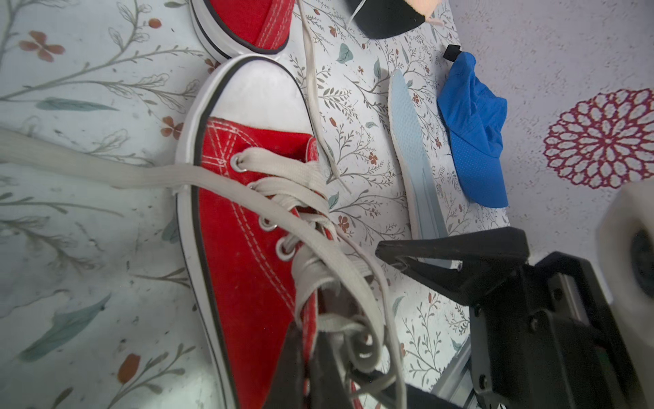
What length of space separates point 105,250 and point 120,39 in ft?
0.345

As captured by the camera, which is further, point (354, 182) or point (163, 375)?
point (354, 182)

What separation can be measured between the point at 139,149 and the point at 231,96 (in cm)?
5.5

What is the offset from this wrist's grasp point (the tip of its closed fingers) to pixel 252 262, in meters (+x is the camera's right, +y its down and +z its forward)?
(-0.030, -0.022, 0.021)

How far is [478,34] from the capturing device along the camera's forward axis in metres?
0.568

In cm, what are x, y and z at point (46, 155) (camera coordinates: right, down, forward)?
(-11.5, -1.9, 9.9)

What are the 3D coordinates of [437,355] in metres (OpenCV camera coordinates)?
(0.141, 0.159, 0.254)

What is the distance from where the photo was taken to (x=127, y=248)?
11.0cm

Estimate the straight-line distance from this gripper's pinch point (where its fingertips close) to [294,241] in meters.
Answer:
0.037

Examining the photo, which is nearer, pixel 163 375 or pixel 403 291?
pixel 163 375

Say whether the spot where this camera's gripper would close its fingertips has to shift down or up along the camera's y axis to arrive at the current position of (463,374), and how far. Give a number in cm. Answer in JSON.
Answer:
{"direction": "down", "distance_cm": 15.0}

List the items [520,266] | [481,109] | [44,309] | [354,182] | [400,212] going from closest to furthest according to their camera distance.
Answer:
[44,309], [520,266], [354,182], [400,212], [481,109]

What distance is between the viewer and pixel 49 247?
3.74 inches

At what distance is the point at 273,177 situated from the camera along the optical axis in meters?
0.123

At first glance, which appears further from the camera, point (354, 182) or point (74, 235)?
point (354, 182)

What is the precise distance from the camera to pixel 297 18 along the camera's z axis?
0.723ft

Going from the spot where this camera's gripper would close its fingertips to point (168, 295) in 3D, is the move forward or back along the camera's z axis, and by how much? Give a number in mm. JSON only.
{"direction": "forward", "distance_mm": 20}

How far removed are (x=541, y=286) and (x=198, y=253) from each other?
7.29 inches

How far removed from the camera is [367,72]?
10.96 inches

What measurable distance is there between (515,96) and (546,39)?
106 mm

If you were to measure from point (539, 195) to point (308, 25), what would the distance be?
0.634m

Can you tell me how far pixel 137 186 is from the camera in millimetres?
116

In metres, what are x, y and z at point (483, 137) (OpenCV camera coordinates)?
(0.292, -0.103, 0.386)

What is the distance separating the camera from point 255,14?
0.456 ft

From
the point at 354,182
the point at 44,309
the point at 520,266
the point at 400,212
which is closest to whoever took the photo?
the point at 44,309

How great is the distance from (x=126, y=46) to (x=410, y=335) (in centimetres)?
30.4

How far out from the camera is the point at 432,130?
1.213 feet
